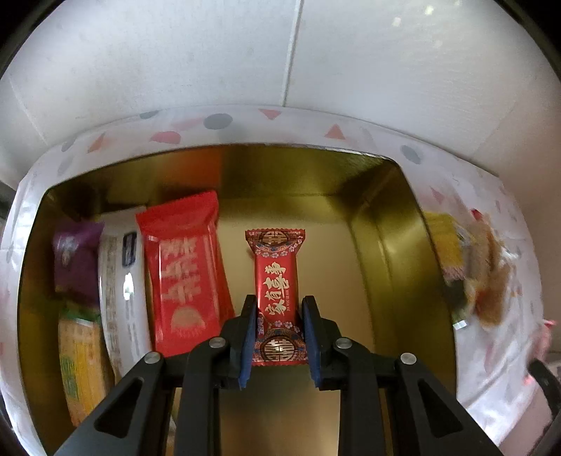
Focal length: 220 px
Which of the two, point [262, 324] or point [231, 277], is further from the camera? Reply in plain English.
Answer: Point [231, 277] sits farther back.
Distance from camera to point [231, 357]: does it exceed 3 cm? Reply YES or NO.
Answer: YES
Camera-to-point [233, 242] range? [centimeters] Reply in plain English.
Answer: I'd estimate 14.0 cm.
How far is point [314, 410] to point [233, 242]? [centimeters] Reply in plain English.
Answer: Estimated: 12.4 cm.
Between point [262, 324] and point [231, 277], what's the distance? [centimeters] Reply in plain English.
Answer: Roughly 4.1 cm.
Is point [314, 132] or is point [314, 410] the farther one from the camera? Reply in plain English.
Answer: I'd go with point [314, 132].
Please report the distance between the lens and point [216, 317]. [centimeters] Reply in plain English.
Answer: Roughly 10.8 cm from the viewpoint.
